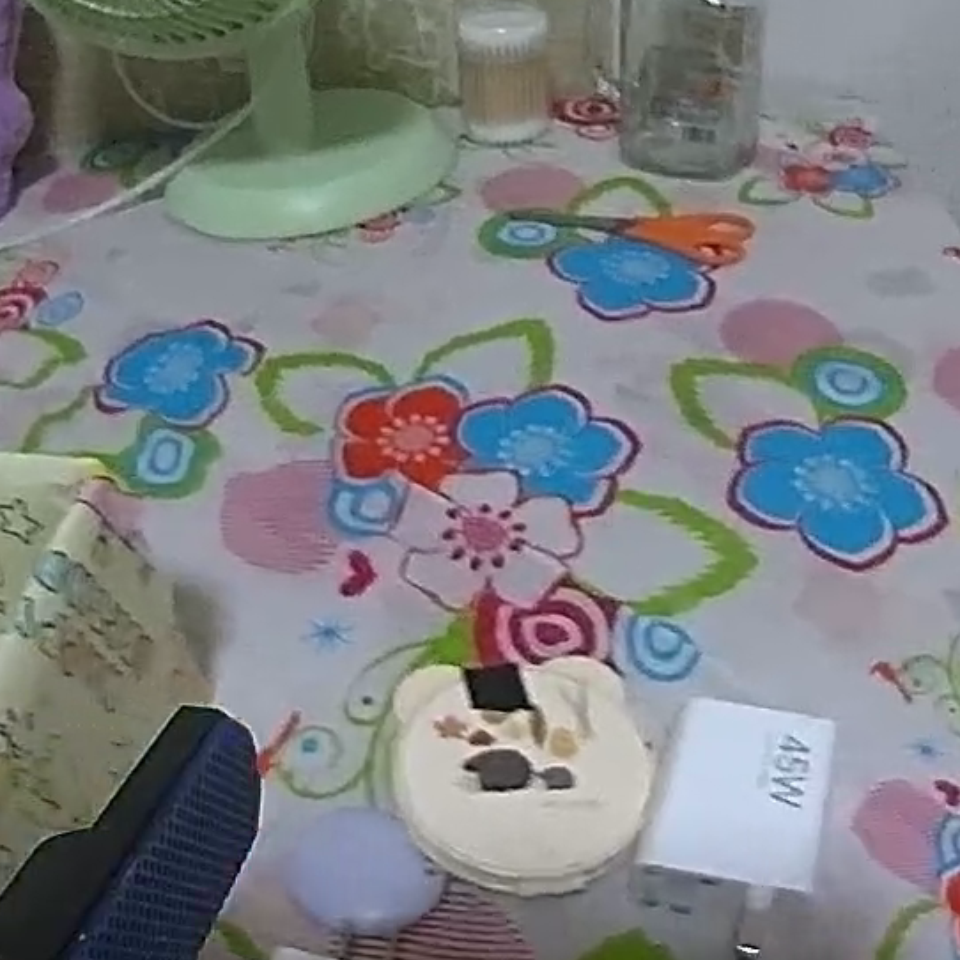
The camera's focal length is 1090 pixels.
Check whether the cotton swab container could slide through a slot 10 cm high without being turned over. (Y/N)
Y
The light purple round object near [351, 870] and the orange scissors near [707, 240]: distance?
37.0 cm
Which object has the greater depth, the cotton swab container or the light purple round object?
The cotton swab container
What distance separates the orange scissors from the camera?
54.7 cm
